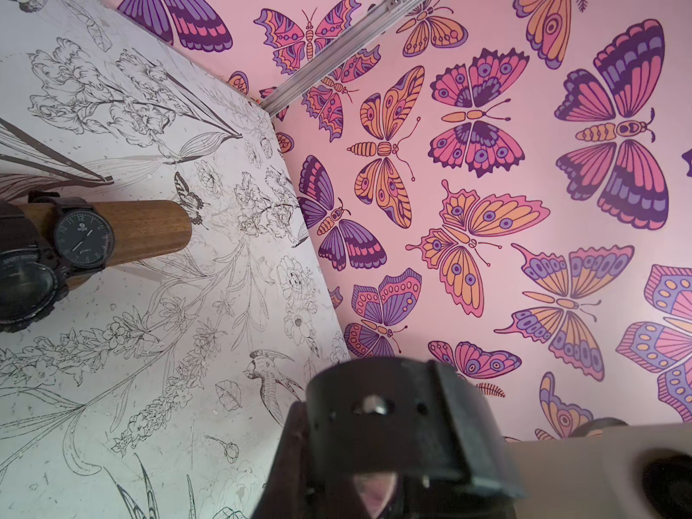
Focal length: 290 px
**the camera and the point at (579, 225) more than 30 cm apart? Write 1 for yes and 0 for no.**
1

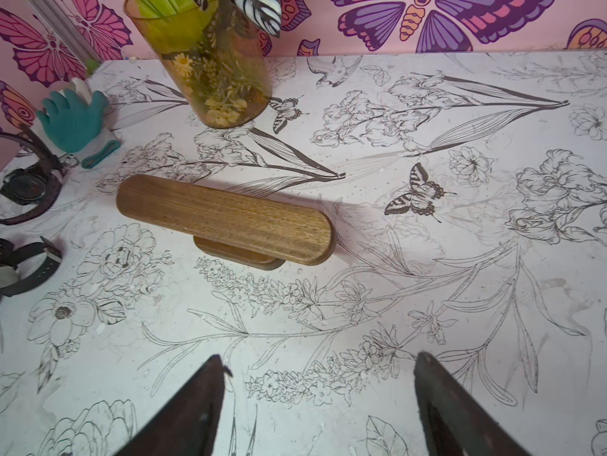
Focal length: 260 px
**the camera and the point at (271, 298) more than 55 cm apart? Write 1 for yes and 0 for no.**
0

